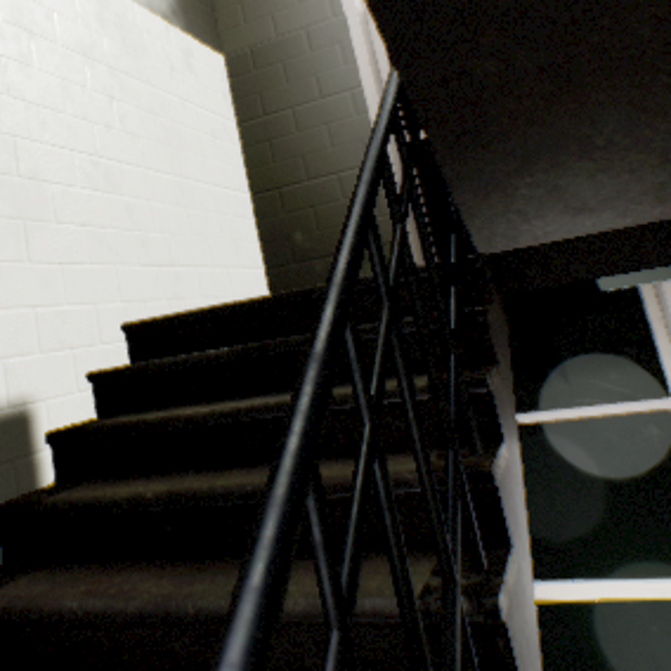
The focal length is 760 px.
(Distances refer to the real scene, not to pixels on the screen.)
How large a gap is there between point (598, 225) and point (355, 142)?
7.85 feet

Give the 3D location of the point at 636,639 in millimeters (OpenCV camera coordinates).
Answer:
(1479, 1485, 4758)

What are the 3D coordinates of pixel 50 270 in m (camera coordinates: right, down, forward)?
(-1.10, -0.24, 2.80)

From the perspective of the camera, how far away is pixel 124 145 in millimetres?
3465

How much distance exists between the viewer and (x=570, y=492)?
4772 millimetres

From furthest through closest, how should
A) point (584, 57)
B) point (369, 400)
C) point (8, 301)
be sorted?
point (8, 301) → point (584, 57) → point (369, 400)

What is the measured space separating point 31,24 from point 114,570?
2147 mm

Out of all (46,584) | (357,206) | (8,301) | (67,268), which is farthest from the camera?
(67,268)

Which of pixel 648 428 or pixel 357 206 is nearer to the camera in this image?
pixel 357 206

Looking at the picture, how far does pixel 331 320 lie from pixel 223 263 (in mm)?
3312

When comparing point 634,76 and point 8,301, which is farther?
point 8,301

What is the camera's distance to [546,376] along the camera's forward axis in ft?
15.6

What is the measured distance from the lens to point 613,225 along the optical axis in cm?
262

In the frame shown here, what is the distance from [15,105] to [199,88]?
1.91 metres

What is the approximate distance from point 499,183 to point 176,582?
145 centimetres

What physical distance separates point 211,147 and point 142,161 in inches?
36.4

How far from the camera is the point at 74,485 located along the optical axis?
101 inches

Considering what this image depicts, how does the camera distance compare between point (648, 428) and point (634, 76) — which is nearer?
point (634, 76)

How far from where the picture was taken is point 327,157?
4.79 metres

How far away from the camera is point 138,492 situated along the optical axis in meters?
2.26

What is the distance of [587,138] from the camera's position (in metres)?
2.23

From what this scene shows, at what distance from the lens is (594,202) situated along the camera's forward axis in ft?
8.18

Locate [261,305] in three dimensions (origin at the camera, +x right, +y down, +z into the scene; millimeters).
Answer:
(-303, -125, 3041)
